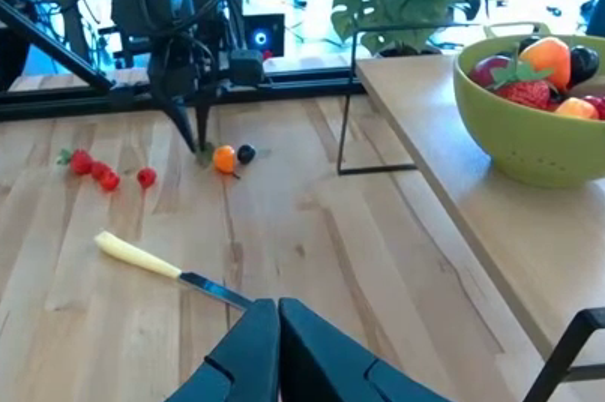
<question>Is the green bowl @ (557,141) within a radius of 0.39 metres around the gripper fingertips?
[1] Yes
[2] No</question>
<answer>[1] Yes</answer>
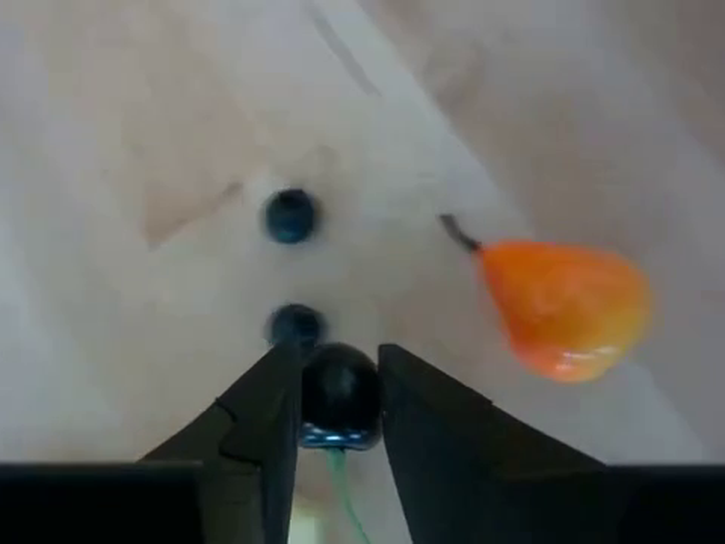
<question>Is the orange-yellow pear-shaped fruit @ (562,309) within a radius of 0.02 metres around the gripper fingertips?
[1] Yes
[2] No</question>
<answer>[2] No</answer>
